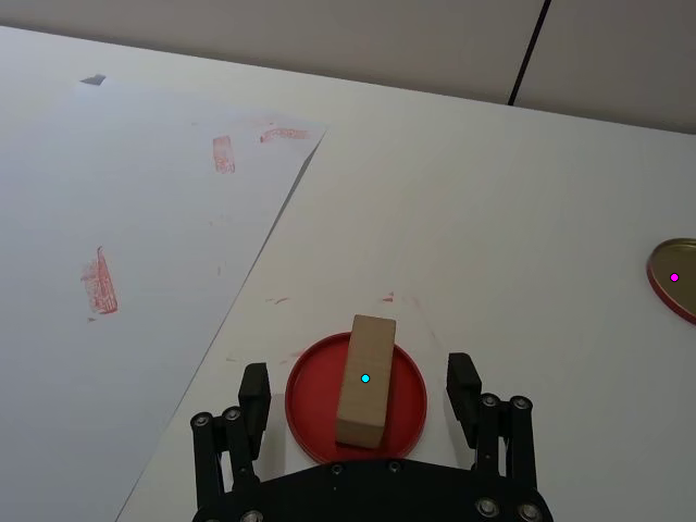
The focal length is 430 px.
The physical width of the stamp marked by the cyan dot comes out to 0.017 m.
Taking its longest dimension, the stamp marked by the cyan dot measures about 0.051 m.
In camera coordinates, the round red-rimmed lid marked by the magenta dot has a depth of 0.246 m.
